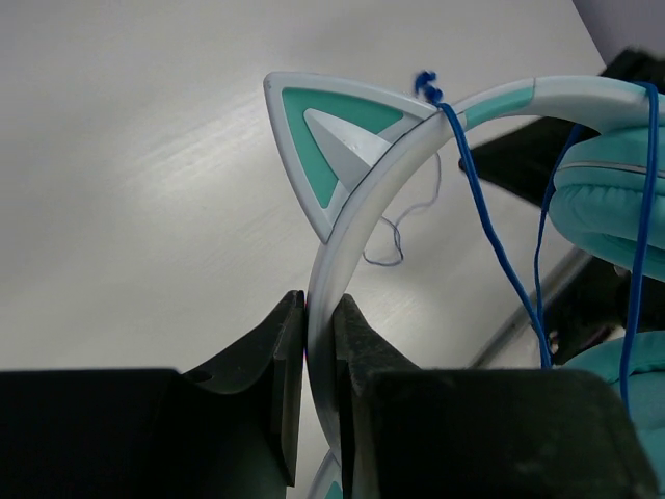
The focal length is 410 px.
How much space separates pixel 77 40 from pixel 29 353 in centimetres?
26.6

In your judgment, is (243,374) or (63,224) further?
(63,224)

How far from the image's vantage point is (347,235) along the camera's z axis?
12.1 centimetres

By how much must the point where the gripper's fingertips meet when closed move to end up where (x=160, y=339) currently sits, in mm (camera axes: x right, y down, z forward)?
(-149, 58, 207)

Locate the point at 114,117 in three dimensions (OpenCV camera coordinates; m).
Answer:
(-0.194, -0.121, 0.354)

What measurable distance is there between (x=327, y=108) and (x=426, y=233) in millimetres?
370

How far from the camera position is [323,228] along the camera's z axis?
0.403 ft

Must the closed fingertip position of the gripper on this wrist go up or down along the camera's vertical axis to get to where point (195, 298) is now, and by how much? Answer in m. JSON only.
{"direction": "down", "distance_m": 0.024}

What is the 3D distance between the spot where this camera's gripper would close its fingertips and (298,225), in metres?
0.270

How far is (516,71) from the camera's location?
549mm

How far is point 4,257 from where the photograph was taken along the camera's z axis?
31.7cm

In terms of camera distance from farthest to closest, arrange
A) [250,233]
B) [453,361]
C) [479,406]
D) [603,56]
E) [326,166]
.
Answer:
[603,56]
[453,361]
[250,233]
[326,166]
[479,406]

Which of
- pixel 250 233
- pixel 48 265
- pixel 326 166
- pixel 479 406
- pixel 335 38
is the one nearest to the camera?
pixel 479 406

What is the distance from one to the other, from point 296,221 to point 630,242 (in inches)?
12.22

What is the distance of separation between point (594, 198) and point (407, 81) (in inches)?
15.38

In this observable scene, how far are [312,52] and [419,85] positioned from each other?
0.136 m

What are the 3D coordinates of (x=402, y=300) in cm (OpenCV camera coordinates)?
(7.5, 5.1, 45.5)

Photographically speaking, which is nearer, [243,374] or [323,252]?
[243,374]

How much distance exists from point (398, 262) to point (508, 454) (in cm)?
43.0

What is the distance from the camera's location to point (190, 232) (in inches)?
14.69

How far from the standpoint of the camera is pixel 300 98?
0.390ft

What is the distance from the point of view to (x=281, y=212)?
0.408 meters

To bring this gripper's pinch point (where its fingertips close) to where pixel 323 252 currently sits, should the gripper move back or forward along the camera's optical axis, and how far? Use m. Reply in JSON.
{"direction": "back", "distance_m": 0.025}

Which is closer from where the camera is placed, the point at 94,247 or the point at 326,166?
the point at 326,166

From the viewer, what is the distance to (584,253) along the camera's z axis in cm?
57.1

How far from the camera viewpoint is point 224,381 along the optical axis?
0.231 feet

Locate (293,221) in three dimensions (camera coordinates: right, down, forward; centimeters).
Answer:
(-4.2, -3.4, 41.2)
